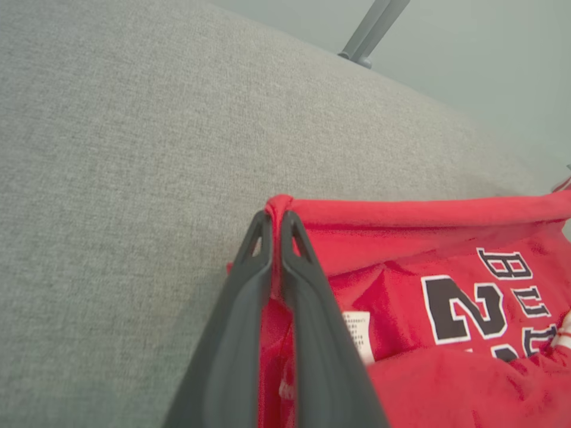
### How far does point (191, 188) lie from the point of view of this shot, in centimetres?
16.8 cm from the camera.

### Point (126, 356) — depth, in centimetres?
Somewhere near 12.2 cm.

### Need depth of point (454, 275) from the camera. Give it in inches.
About 9.0 in from the camera.

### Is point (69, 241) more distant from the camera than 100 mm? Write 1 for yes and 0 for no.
1

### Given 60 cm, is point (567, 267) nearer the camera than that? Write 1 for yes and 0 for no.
1

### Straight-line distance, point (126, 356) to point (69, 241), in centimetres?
The distance is about 6.0 cm.

